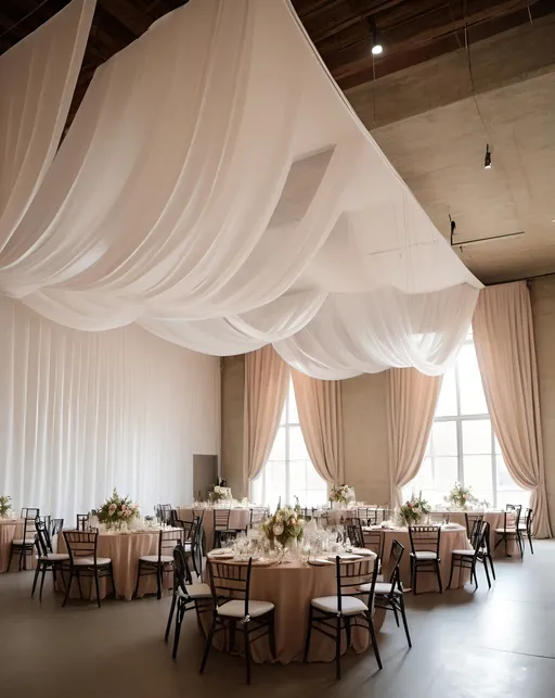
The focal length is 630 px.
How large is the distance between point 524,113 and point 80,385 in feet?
31.7

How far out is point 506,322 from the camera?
14.0 meters

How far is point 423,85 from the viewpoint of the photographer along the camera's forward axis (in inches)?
290

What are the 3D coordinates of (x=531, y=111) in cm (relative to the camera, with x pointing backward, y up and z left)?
(-750, 285, -305)

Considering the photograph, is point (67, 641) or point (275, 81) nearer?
point (275, 81)

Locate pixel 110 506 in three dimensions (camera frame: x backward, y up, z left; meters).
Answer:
(-8.26, -2.07, 2.21)

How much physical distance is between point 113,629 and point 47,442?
6.70 m

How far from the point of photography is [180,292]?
6312 mm

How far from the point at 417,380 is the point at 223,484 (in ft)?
19.3

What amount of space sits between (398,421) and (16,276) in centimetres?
1069

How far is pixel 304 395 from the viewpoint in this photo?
52.1 feet

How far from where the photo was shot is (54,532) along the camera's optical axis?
10883mm

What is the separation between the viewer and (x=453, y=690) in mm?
4363

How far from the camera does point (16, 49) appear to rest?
504 cm

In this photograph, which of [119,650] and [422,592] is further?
[422,592]

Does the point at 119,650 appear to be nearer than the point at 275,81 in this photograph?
No

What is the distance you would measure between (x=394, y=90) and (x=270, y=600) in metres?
5.85

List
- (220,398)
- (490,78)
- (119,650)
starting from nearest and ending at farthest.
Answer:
(119,650) < (490,78) < (220,398)

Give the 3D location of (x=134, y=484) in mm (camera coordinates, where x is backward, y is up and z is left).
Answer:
(-14062, -3044, 3202)

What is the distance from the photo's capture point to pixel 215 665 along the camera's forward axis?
496cm

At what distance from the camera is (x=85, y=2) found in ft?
14.5

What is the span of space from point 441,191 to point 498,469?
7.17 m

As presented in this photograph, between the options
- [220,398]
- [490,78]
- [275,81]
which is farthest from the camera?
[220,398]
